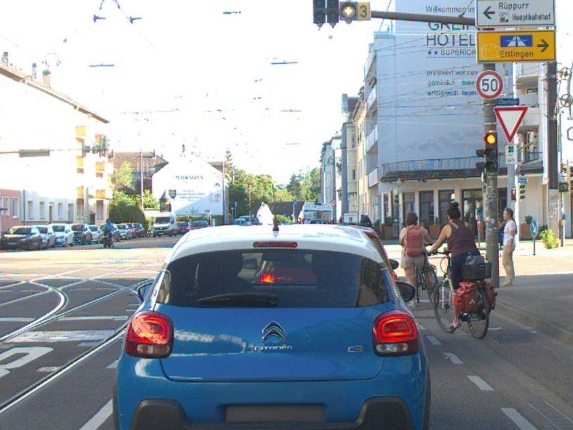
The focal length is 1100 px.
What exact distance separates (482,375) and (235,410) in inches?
233

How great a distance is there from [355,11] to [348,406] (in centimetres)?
1821

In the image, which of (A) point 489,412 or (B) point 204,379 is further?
(A) point 489,412

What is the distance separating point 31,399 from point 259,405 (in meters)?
4.76

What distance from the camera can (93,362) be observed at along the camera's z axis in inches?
476

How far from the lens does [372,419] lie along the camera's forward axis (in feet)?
18.0

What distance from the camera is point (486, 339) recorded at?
1446cm

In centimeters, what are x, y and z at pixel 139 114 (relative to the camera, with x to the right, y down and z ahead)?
(-548, -359, 4207)

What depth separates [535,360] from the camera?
11762mm

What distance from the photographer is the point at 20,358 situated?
1240 cm

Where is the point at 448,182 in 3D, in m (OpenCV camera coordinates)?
(10.52, -2.00, 70.87)

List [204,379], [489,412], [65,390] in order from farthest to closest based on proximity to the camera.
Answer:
[65,390] > [489,412] > [204,379]

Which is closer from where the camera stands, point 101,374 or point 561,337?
point 101,374

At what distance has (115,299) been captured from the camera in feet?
70.9

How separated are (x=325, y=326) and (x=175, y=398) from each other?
815mm

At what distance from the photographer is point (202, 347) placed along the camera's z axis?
563 centimetres

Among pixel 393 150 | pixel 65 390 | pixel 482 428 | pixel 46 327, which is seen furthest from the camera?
pixel 393 150

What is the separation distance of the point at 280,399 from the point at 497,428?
10.6 feet

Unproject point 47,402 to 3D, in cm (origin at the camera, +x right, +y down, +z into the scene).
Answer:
(-202, 152, 956)

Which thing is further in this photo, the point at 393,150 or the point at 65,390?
the point at 393,150

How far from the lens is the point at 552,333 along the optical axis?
14.6m

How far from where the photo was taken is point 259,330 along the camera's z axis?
560 cm

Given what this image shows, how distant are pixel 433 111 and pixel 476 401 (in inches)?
2572
